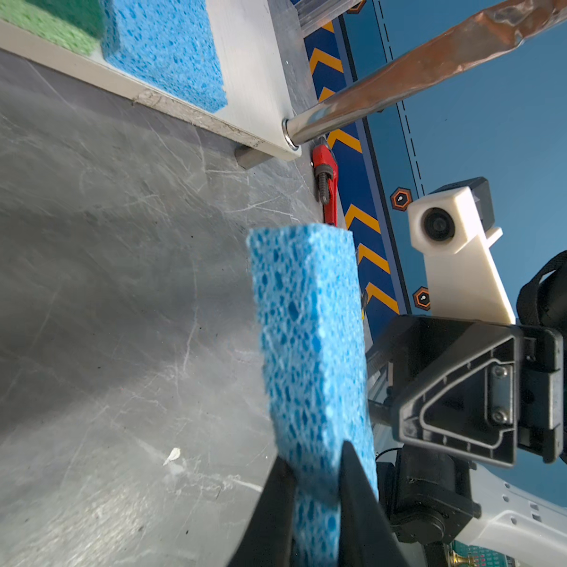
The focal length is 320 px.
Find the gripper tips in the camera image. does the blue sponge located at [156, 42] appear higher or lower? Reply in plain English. In the camera image, the blue sponge located at [156, 42] appears higher than the gripper tips.
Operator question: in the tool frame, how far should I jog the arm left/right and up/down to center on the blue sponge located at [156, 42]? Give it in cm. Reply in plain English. You'd move 8.9 centimeters to the left and 11.8 centimeters up.
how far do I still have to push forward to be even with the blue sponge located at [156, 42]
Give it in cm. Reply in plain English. Still 15.0 centimeters.
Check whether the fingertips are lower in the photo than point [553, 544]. No.
